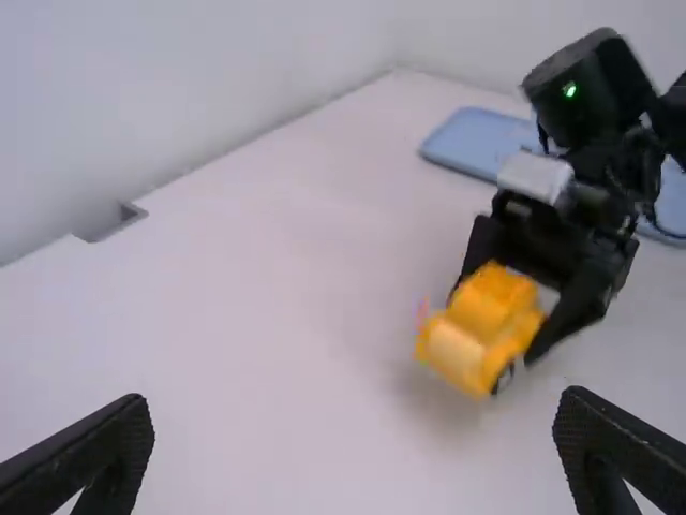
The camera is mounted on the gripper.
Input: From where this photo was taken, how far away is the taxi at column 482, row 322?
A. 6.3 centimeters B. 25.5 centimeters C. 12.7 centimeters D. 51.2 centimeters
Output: B.
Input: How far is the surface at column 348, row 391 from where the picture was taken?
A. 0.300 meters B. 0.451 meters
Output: A.
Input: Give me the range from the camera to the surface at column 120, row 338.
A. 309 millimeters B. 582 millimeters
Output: A.
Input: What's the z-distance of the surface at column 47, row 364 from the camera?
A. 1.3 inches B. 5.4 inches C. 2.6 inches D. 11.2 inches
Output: D.
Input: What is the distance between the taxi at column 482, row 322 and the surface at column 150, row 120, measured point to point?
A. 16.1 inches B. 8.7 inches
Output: A.
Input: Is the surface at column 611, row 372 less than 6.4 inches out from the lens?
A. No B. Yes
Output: A.
